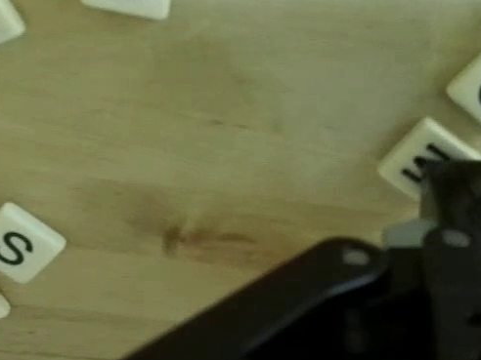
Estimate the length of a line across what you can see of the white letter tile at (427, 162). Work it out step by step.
Actual span ≈ 2.0 cm
Edge pixels: (400, 190), (455, 135)
Apparent span = sqrt((455 - 400)^2 + (190 - 135)^2) = 78 px
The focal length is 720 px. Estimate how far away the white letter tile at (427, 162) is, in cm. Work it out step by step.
Depth = focal length * actual span / apparent span = 720 * 2.0 / 78 = 18.5 cm
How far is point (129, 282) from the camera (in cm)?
19.8
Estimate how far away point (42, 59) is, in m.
0.164
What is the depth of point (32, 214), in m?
0.186
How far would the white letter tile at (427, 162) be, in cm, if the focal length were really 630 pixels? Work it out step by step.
Depth = focal length * actual span / apparent span = 630 * 2.0 / 78 = 16.2 cm
